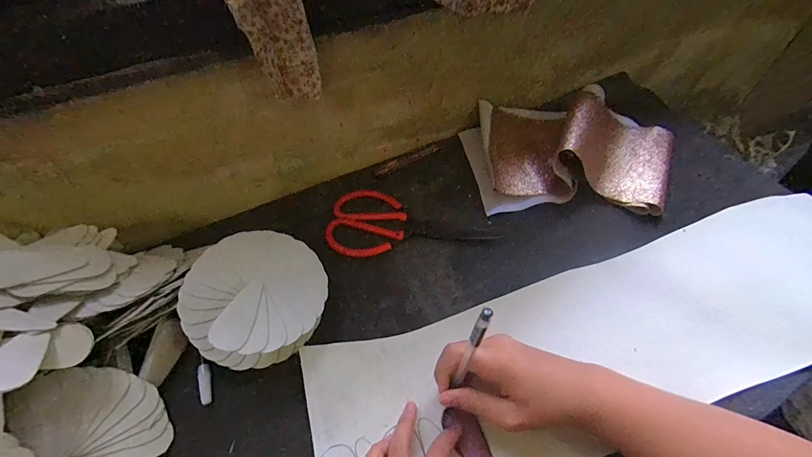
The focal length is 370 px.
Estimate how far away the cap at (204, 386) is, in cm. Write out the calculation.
Edge pixels: (204, 362), (205, 405)
Actual size parallel to the image plane ≈ 4.1 cm
Size in the image = √((205 − 204)² + (405 − 362)²) = 43 px
Depth = focal length × actual size / size in the image = 370 × 4.1 / 43 = 35.3 cm
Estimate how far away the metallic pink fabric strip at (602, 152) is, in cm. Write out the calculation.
Edge pixels: (479, 124), (672, 152)
Actual size parallel to the image plane ≈ 26.5 cm
Size in the image = √((672 − 479)² + (152 − 124)²) = 195 px
Depth = focal length × actual size / size in the image = 370 × 26.5 / 195 = 50.3 cm
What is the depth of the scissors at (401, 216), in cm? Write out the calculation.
Edge pixels: (324, 236), (501, 236)
Actual size parallel to the image plane ≈ 22.3 cm
Size in the image = 501 − 324 = 177 px
Depth = focal length × actual size / size in the image = 370 × 22.3 / 177 = 46.6 cm
